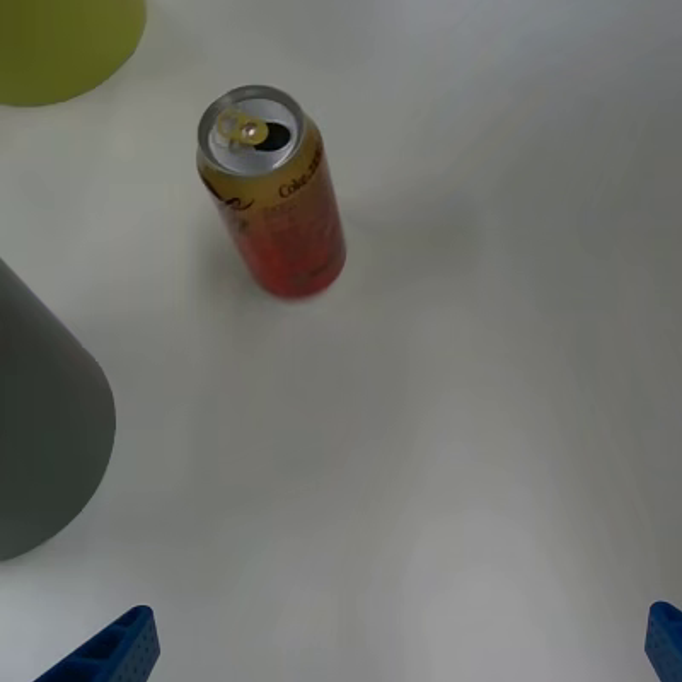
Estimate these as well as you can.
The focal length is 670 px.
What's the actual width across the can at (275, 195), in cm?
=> 6.0 centimetres
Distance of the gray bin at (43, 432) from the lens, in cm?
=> 33.9 centimetres
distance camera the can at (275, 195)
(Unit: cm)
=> 33.0 centimetres
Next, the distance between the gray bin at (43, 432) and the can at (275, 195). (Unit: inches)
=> 6.6 inches
